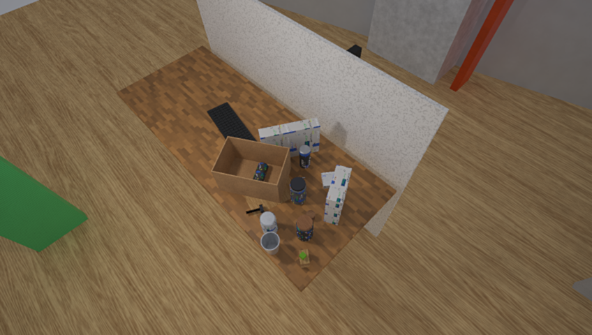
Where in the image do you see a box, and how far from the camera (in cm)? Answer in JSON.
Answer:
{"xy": [293, 135], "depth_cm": 141.2}

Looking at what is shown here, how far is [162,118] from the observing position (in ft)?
5.638

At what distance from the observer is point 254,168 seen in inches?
59.68

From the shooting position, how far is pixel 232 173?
1.504 metres

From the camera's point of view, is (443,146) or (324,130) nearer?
(324,130)

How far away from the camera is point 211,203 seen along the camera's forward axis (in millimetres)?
2228

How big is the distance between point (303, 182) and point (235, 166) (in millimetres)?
408

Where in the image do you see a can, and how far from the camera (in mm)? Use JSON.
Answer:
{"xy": [268, 222], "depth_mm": 1231}

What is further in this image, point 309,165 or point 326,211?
point 309,165

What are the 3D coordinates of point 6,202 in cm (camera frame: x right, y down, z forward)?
(-162.3, 19.4, 170.3)

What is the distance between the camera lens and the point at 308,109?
1688 mm

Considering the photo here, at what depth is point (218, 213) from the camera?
2.184 m

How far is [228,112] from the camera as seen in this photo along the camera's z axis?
1711 mm

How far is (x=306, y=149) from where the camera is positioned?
1411mm

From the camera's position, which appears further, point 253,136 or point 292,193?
point 253,136

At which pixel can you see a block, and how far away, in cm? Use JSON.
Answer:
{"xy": [306, 259], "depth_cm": 120.9}

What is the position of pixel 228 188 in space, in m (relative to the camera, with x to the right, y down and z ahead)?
(-0.315, 0.100, 1.419)

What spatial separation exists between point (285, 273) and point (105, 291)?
1.385 meters

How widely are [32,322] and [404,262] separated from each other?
231.2 centimetres

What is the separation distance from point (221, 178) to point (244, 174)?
17.3cm
